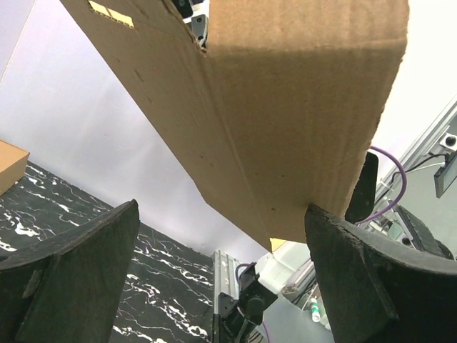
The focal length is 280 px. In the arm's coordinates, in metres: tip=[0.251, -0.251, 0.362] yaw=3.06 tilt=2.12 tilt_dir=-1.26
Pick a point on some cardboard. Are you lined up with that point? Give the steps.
Cardboard: at (233, 130)
Where the gripper would land, going straight down: below the picture
Error right in the picture: about -0.016 m
Error up in the picture: about -0.019 m (as if seen from straight overhead; perspective puts the point's pixel above the landing spot)
Picture right, in the arm's axes = (cos(yaw), sin(yaw)) = (cos(3.06), sin(3.06)) = (-0.997, 0.082)
Picture up, in the arm's axes = (-sin(yaw), cos(yaw)) = (-0.082, -0.997)
Move = error right * picture right + error up * picture up = -0.016 * (-0.997, 0.082) + (-0.019) * (-0.082, -0.997) = (0.018, 0.018) m
New position = tip + move = (0.251, -0.251) + (0.018, 0.018) = (0.269, -0.233) m
Distance to move = sqrt(0.018^2 + 0.018^2) = 0.025 m
Lined up (within 0.02 m)? 0.025 >= 0.02, so no
